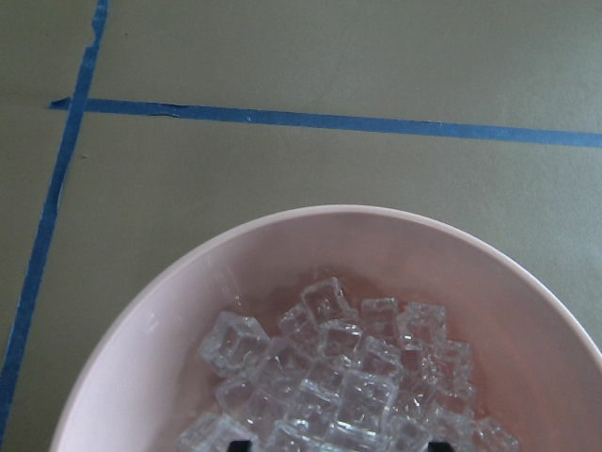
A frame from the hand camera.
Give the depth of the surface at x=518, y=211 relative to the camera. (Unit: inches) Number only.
10.8

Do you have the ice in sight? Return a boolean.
true

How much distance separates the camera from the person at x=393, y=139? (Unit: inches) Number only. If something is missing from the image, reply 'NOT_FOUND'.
NOT_FOUND

